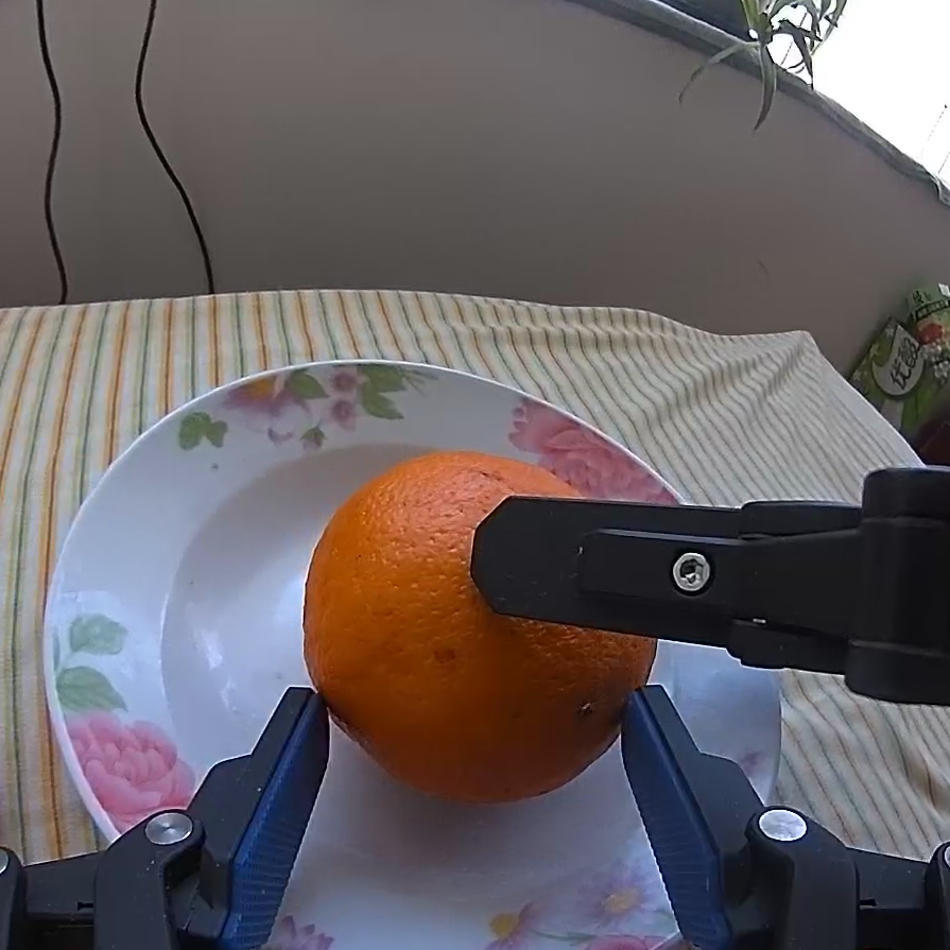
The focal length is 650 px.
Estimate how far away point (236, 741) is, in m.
0.129
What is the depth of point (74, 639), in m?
0.113
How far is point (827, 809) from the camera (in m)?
0.167
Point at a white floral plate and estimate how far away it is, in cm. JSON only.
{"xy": [420, 905], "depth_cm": 10.9}
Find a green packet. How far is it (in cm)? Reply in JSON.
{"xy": [921, 374], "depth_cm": 64.0}
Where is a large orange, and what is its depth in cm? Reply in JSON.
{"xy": [473, 705], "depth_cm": 10.2}
